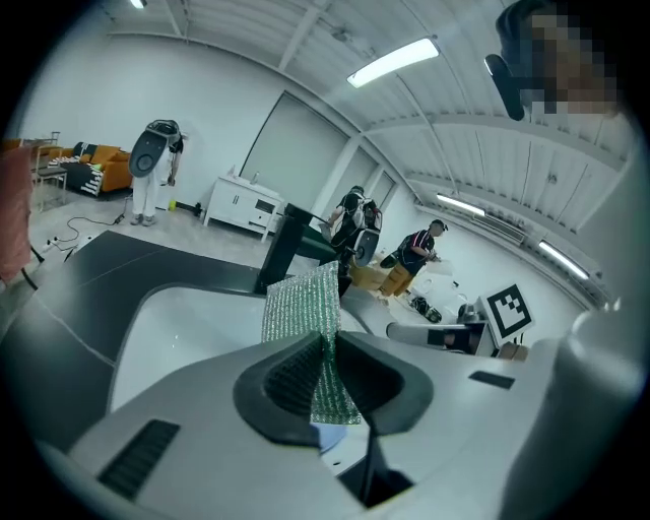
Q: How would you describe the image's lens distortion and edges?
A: Strong fisheye distortion with dark corners.
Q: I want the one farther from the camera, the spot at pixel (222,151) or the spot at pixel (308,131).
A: spot at pixel (308,131)
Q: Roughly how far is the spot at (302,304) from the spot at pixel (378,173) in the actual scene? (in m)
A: 3.89
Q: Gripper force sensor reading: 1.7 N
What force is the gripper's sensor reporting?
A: The gripper's force sensor reads 1.7 N.
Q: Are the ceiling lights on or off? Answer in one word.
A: On
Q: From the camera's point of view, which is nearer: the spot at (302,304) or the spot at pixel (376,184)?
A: spot at (302,304)
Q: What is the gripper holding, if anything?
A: It is holding a piece of shiny green, textured material.
